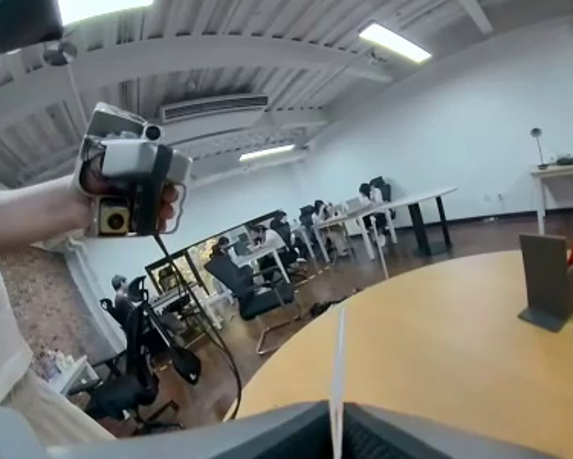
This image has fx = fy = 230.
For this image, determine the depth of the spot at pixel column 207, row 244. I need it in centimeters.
Estimated at 546.2 centimeters.
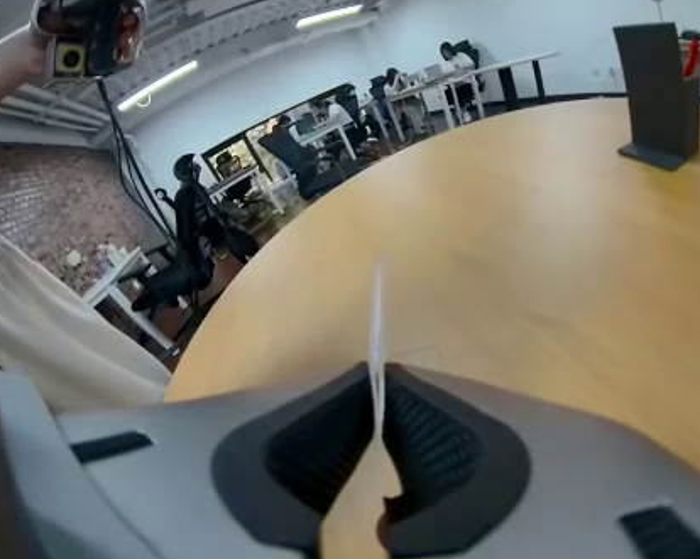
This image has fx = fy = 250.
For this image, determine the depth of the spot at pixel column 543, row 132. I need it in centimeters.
Estimated at 32.4 centimeters.
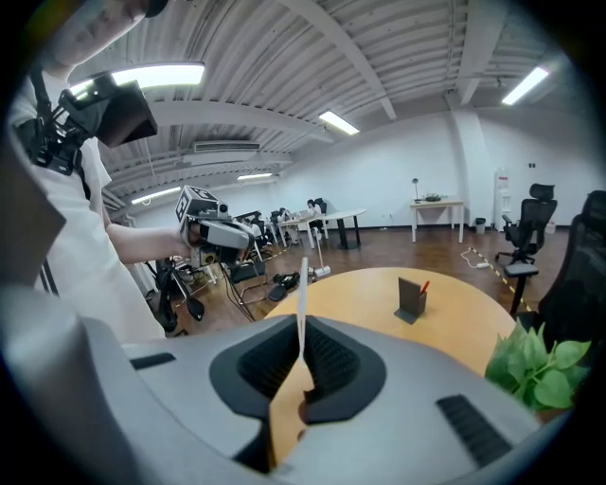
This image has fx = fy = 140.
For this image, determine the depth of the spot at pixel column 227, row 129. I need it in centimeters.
Estimated at 220.1 centimeters.
